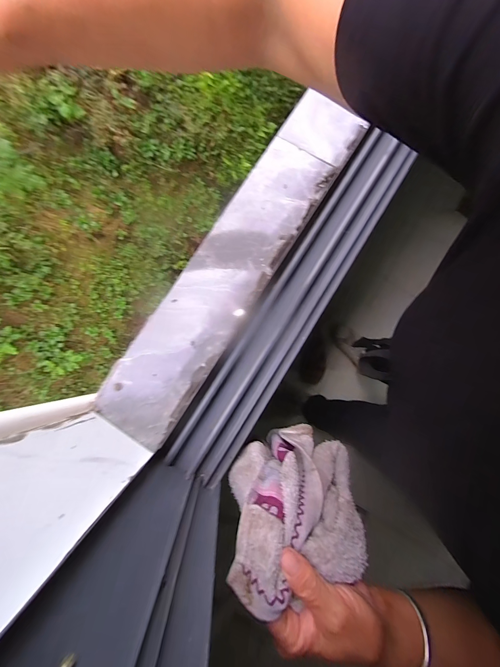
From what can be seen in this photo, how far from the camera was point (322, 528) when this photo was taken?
0.258 meters

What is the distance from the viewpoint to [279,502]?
0.825 feet

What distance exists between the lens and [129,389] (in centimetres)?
37.8

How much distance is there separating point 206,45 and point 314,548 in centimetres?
39.1

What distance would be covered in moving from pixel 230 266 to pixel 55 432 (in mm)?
278

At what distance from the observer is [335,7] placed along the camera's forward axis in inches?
5.86

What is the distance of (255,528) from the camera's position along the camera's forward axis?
0.231 m

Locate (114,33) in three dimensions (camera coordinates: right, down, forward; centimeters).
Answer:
(-9.1, -20.2, 19.2)

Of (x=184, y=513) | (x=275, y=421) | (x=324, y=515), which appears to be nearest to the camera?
(x=324, y=515)

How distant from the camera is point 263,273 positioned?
1.299 feet

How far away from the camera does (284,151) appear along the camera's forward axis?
1.411 feet

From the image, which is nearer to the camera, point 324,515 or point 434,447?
point 324,515

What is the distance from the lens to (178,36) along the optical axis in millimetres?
197

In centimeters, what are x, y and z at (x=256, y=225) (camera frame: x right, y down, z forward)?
(1.0, -15.5, 40.9)

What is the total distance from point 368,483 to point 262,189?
1.073m

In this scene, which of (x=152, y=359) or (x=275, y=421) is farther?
(x=275, y=421)

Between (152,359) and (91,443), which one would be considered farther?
(152,359)

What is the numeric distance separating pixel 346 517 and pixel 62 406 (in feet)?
3.426

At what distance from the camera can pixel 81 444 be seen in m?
0.282

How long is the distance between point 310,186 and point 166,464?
1.403 feet

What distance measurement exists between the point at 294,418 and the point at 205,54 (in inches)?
43.69

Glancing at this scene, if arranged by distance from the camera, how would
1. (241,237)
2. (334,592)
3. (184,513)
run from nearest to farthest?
(334,592) < (184,513) < (241,237)

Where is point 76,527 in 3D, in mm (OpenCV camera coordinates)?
(-115, 128, 189)
